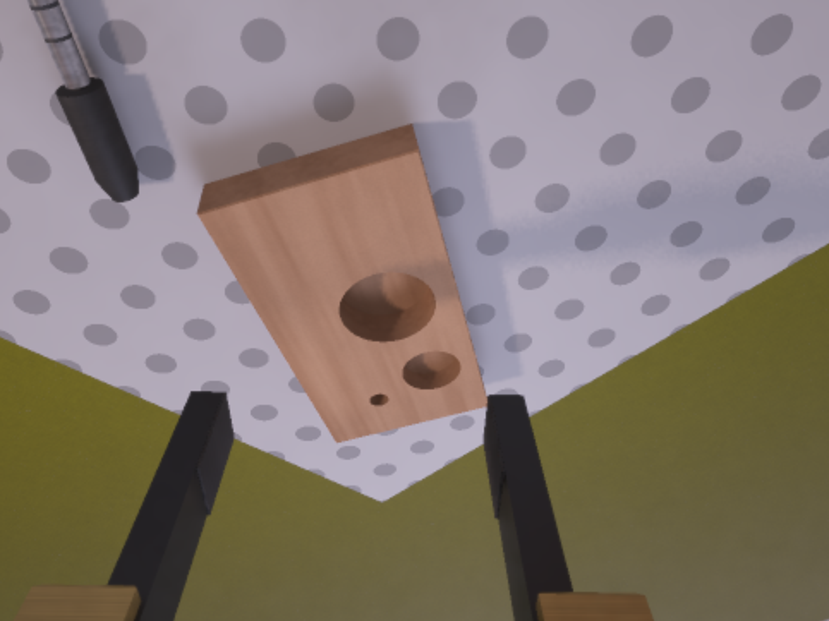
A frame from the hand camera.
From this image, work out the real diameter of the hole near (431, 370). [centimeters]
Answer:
2.2 cm.
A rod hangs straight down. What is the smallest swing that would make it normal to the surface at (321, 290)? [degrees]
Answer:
0°.
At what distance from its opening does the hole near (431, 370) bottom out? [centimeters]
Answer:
0.8 cm.
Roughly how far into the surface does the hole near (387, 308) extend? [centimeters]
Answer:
1.4 cm.
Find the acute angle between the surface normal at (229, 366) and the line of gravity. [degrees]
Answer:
0°.
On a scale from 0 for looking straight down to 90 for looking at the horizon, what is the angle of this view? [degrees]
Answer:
45°.
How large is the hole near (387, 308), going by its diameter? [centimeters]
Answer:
3.3 cm.
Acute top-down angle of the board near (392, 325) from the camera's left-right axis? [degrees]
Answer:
76°.
